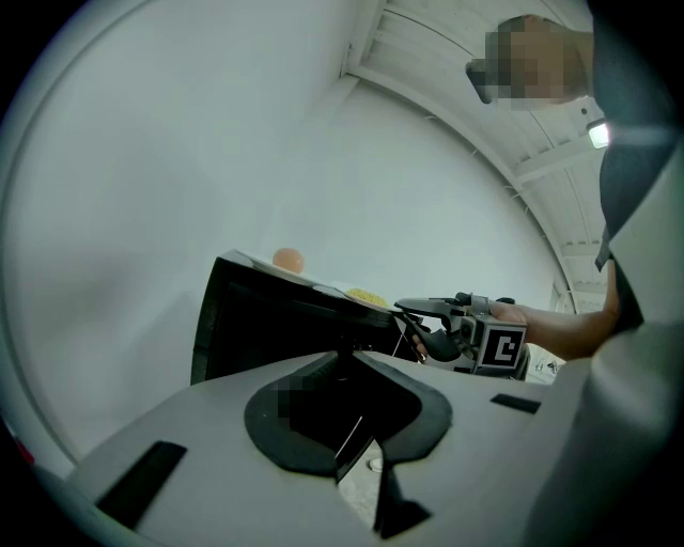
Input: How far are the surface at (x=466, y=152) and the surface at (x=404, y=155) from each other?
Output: 88.9 centimetres
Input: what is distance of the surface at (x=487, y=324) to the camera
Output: 14.6 centimetres
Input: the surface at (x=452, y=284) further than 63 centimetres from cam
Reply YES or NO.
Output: YES
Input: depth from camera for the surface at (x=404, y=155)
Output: 104.5 centimetres
